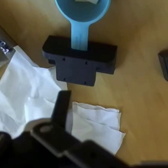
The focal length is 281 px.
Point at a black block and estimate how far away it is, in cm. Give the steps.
Location: (79, 63)
Endpoints: (44, 56), (114, 68)
Apparent size = √((114 - 44)² + (68 - 56)²) = 71 px
Actual size ≈ 9.6 cm
Depth = focal length · actual size / apparent size = 281 · 9.6 / 71 = 38.0 cm
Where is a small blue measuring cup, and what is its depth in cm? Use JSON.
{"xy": [82, 12], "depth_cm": 35.6}
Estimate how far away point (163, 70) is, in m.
0.391
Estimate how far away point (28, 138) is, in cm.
11.5
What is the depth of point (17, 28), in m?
0.418
